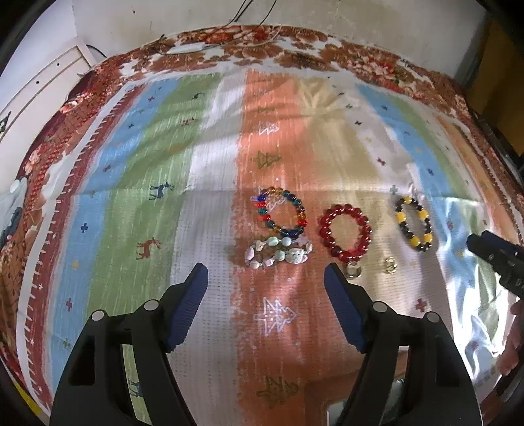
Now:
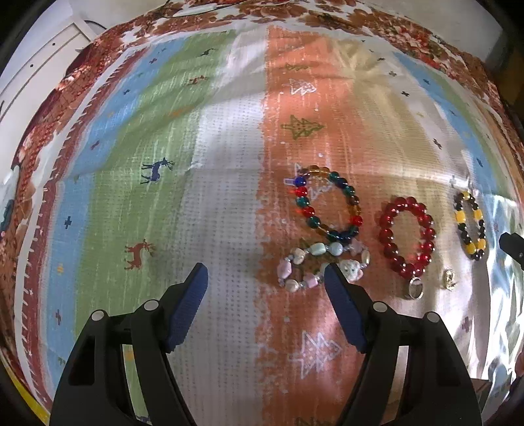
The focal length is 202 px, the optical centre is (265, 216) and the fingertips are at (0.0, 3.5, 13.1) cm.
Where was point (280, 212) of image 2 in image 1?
[247, 218]
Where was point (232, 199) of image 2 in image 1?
[214, 211]
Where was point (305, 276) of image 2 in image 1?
[264, 259]
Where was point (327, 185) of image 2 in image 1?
[282, 200]
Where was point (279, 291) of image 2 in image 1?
[246, 269]
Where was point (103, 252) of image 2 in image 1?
[117, 249]
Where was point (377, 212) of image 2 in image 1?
[319, 216]
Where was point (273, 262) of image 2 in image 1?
[242, 250]
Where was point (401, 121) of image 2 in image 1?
[348, 148]
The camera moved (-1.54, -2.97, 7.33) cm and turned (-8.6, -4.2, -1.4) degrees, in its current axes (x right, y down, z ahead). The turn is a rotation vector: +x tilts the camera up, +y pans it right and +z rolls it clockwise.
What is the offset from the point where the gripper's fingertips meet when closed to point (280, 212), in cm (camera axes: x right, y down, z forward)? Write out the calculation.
Same point in image 1: (247, 218)
Lens distortion: small
With the camera's turn undone = (247, 218) rotated by (8.6, 4.2, 1.4) degrees = (262, 187)
Disparity in y = 187 - 212 = -25 px
Pixels from centre = 187 - 216 = -29 px
Depth = (focal length * move down - pixels from centre * move ahead) / disparity = (202 * (-2.97) - (-29) * 7.33) / (-25) = (-599.94 - (-212.57)) / (-25) = -387.37 / (-25) = 15.5 cm
Right of the camera = (x - centre x) * depth / focal length = (280 - 265) * 15.5 / 202 = 1.2 cm
Down from the camera = (y - centre y) * depth / focal length = (212 - 216) * 15.5 / 202 = -0.3 cm
Offset = (right, down, depth) - fingertips = (1.2, -0.3, 15.5) - (0.0, 3.5, 13.1) = (1.2, -3.8, 2.4) cm
Between the fingers? no
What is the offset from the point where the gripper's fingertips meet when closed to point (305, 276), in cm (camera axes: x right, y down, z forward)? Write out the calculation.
Same point in image 1: (264, 259)
Lens distortion: small
With the camera's turn undone = (264, 259) rotated by (8.6, 4.2, 1.4) degrees = (278, 228)
Disparity in y = 228 - 276 = -48 px
Pixels from centre = 228 - 216 = 12 px
Depth = (focal length * move down - pixels from centre * move ahead) / disparity = (202 * (-2.97) - 12 * 7.33) / (-48) = (-599.94 - 87.96) / (-48) = -687.9 / (-48) = 14.3 cm
Right of the camera: about 2.9 cm
Down from the camera: about 4.4 cm
Offset = (right, down, depth) - fingertips = (2.9, 4.4, 14.3) - (0.0, 3.5, 13.1) = (2.9, 0.9, 1.2) cm
Between the fingers? maybe
